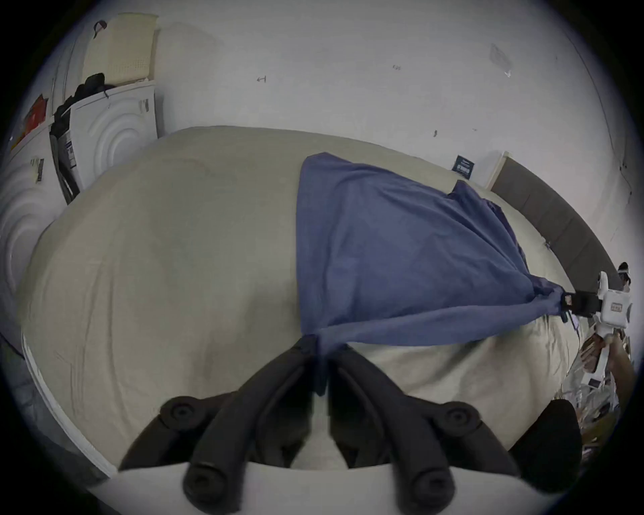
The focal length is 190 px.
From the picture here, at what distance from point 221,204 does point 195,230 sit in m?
0.066

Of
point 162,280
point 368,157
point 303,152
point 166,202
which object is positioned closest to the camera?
point 162,280

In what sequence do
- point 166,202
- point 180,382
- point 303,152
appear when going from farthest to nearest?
point 303,152 > point 166,202 > point 180,382

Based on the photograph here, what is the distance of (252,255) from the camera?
21.2cm

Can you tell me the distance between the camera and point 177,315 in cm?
14.8

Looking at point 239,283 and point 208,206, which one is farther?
point 208,206

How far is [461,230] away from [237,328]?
0.404 metres

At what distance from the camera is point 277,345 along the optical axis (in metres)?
0.153

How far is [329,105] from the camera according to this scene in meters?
0.765

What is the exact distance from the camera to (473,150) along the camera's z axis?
862mm

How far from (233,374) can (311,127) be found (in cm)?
106.8

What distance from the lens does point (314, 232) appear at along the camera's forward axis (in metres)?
0.250

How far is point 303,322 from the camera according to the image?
170mm

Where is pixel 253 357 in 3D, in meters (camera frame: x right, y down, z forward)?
(-0.059, 0.085, 0.141)

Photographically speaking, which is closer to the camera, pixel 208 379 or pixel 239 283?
pixel 208 379

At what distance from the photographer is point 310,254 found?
224 mm

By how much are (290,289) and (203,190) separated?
0.839 ft

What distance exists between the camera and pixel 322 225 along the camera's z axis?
262 mm

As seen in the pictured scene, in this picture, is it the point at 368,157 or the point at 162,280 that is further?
the point at 368,157

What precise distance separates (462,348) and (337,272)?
0.176 m

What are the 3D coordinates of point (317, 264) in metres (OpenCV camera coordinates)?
(-0.005, 0.007, 0.213)

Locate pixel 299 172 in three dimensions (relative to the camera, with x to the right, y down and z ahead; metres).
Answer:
(-0.051, -0.187, 0.385)

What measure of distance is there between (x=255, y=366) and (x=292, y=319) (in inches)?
2.19
